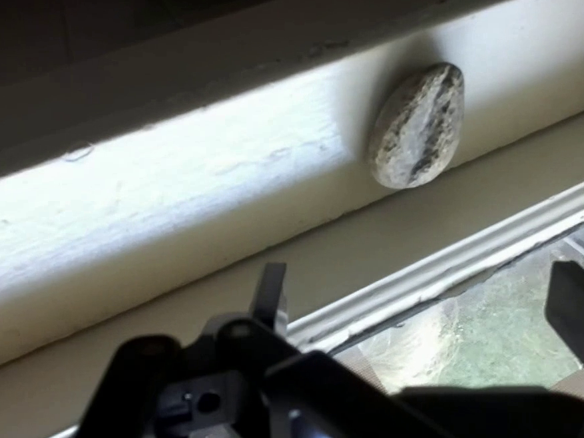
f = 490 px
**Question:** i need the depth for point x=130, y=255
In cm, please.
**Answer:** approximately 21.5 centimeters

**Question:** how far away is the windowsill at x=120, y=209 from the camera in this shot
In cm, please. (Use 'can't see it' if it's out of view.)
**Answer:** approximately 20.0 centimeters

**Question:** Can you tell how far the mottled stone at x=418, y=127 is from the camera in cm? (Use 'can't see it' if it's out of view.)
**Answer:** approximately 19.9 centimeters

